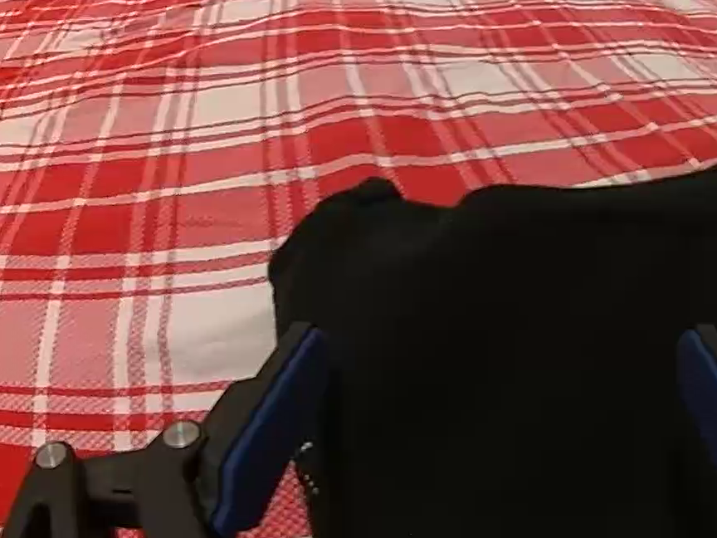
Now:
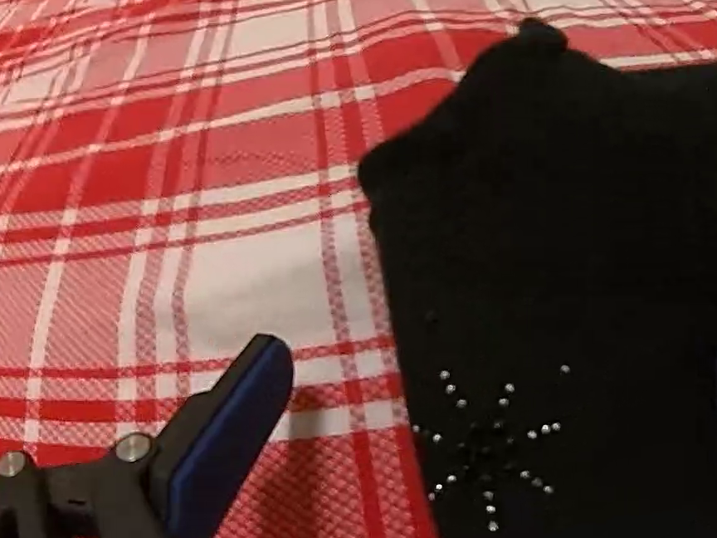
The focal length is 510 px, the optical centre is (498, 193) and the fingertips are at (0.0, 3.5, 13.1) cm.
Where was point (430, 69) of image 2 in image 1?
[361, 154]
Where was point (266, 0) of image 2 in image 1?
[225, 70]
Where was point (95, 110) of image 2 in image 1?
[76, 164]
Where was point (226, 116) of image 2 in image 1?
[193, 184]
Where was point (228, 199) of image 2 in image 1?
[198, 258]
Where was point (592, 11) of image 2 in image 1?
[505, 96]
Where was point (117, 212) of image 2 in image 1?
[105, 261]
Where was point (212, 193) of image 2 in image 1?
[184, 251]
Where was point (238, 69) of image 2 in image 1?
[201, 139]
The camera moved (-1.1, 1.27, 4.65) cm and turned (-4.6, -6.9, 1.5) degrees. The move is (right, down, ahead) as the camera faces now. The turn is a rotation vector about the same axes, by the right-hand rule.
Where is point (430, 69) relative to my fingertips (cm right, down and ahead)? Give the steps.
Match in image 1: (361, 154)
Lens distortion: small
Corrected for the turn = (361, 154) rotated by (4.6, 6.9, -1.5) degrees = (423, 117)
Parallax in y = 117 − 69 = 48 px
Pixels from centre = 117 − 193 = -76 px
Depth = (focal length × move down − pixels from centre × move ahead) / parallax = (510 × 1.27 − (-76) × 4.65) / 48 = (647.7 − (-353.4)) / 48 = 1001.1 / 48 = 20.9 cm
Right of the camera ≈ -2.9 cm
Down from the camera ≈ -5.2 cm
Offset = (right, down, depth) − fingertips = (-2.9, -5.2, 20.9) − (0.0, 3.5, 13.1) = (-2.9, -8.7, 7.8) cm
Between the fingers? no
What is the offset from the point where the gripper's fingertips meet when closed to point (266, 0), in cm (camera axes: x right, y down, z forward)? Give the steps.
Match in image 1: (225, 70)
Lens distortion: too large to triangulate
Estimated depth ≈ 26.5 cm
Right of the camera ≈ -13.8 cm
Down from the camera ≈ -11.5 cm
Offset = (right, down, depth) − fingertips = (-13.8, -11.5, 26.5) − (0.0, 3.5, 13.1) = (-13.8, -15.0, 13.4) cm
Between the fingers? no
